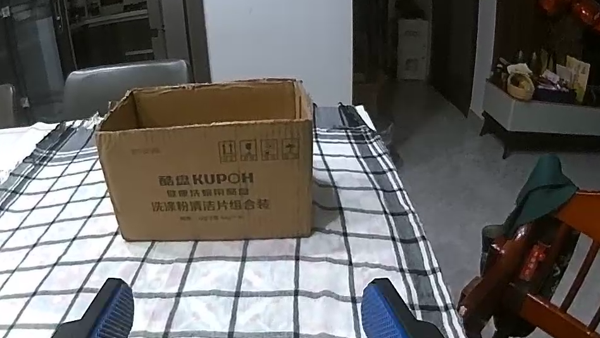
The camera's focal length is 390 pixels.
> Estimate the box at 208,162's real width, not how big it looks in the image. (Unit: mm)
About 229 millimetres.
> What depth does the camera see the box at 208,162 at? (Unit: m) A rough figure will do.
About 0.41 metres.
